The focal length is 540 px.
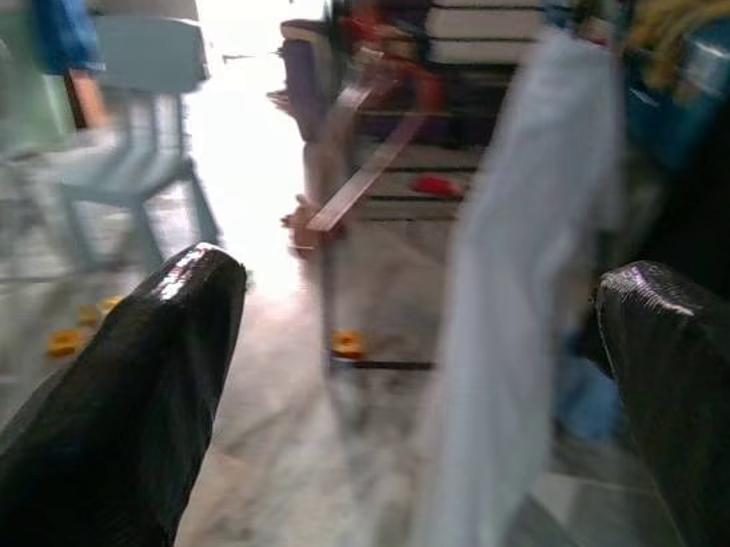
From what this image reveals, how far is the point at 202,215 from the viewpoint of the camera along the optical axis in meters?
1.45

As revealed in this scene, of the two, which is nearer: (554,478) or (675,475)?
(675,475)

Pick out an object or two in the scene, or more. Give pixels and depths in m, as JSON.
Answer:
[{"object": "white shirt", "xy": [534, 275], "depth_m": 0.587}]

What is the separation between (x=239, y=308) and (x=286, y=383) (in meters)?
1.02

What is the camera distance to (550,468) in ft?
3.08

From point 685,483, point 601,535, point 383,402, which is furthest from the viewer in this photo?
point 383,402

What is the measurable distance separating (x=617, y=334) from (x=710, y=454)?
25 mm

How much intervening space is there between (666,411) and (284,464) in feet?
3.07

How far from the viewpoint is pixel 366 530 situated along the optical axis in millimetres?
859

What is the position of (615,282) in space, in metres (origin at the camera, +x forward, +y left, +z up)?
(0.096, -0.045, -0.002)

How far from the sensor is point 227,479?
92.2 centimetres

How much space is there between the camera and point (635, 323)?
0.09 m

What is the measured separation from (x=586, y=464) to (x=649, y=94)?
685 millimetres

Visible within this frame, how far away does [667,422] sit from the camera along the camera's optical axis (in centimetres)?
7.8

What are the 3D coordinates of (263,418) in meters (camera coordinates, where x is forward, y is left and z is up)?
(1.021, 0.189, -0.270)

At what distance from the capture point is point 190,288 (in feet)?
0.26

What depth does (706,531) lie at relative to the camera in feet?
0.24

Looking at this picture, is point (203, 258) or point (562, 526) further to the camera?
point (562, 526)
